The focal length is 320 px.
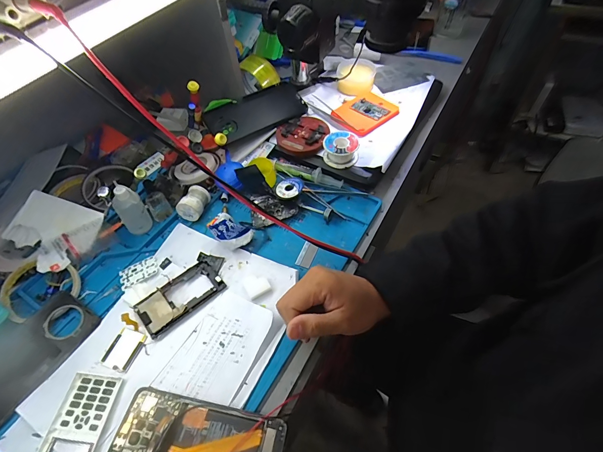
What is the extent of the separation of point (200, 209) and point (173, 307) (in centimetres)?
14.0

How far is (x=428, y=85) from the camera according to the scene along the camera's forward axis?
0.627m

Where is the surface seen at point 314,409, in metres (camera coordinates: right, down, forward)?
(0.041, 0.562, 0.979)

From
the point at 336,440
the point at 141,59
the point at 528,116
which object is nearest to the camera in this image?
the point at 141,59

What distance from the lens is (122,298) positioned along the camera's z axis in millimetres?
400

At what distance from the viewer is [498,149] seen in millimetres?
1527

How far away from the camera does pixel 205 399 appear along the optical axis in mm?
330

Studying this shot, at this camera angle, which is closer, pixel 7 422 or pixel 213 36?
pixel 7 422

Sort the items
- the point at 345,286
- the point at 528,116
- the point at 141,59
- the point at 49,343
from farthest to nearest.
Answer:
the point at 528,116
the point at 141,59
the point at 49,343
the point at 345,286

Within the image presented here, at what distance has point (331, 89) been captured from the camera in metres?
0.604

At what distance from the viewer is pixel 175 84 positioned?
602mm

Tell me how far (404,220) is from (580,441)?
1.281 metres

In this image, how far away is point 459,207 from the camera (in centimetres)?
146.8

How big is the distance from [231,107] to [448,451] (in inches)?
22.23

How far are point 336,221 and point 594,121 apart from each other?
5.062 feet

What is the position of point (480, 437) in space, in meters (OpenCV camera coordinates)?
(0.170, 0.200, 0.303)

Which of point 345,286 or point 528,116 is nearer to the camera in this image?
point 345,286

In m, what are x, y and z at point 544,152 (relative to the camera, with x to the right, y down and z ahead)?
(1.100, -0.334, 1.450)

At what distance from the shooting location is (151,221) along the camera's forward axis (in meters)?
0.470

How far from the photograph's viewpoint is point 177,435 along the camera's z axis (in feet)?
1.006

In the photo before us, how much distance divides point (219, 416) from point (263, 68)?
520mm

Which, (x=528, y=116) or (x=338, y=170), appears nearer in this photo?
(x=338, y=170)

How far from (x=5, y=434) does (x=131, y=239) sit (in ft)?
0.787
